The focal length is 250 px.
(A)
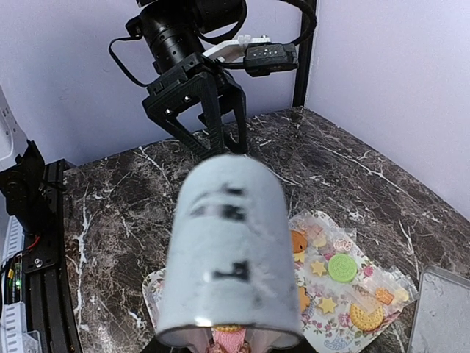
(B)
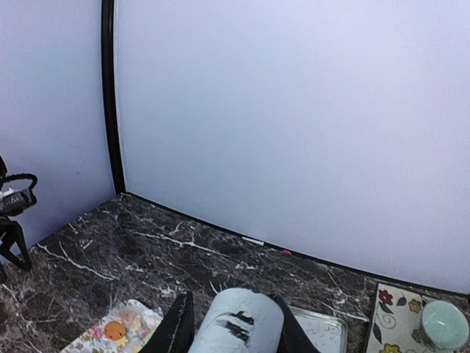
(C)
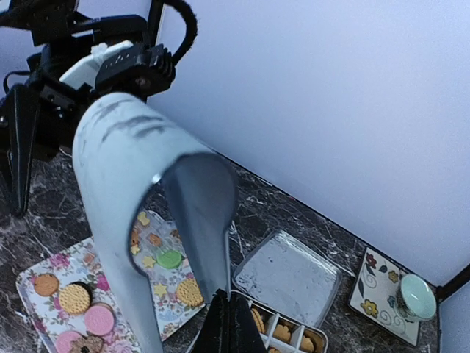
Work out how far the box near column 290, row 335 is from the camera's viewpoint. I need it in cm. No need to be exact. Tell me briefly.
About 34 centimetres from the camera.
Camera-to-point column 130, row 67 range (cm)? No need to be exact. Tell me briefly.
Roughly 13 centimetres.
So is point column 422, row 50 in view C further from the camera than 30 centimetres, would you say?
Yes
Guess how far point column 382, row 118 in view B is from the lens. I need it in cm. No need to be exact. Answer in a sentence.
The depth is 42 centimetres.
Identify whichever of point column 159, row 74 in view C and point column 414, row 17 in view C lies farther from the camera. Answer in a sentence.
I'd go with point column 414, row 17 in view C.
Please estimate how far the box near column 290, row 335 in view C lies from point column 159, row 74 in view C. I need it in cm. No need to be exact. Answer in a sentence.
My estimate is 40 centimetres.
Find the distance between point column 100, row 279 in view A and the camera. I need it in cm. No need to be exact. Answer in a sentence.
The camera is 30 centimetres from point column 100, row 279 in view A.
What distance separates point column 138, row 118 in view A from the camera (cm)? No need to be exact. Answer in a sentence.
It's about 57 centimetres away.
